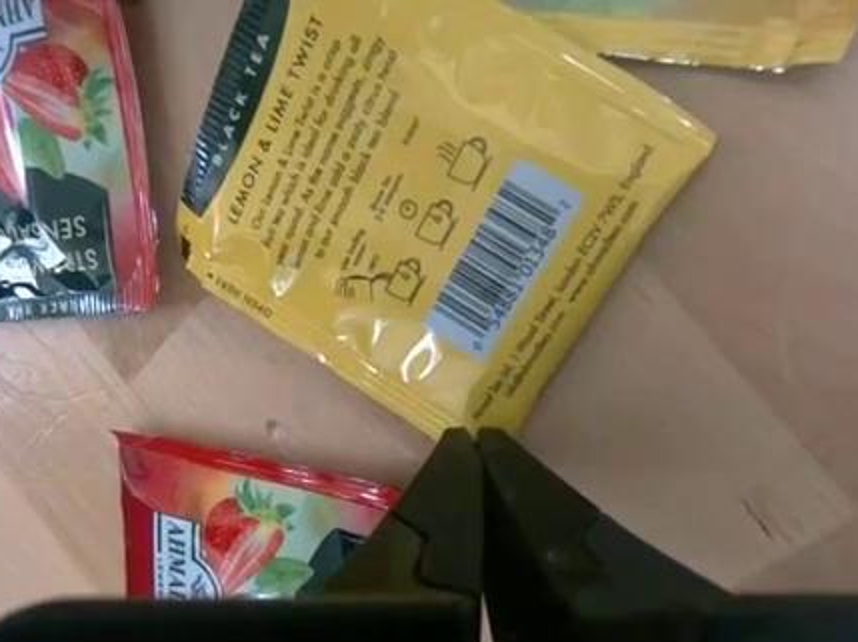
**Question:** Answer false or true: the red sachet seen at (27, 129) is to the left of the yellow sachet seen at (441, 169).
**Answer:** True.

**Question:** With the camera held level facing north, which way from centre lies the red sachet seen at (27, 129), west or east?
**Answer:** West.

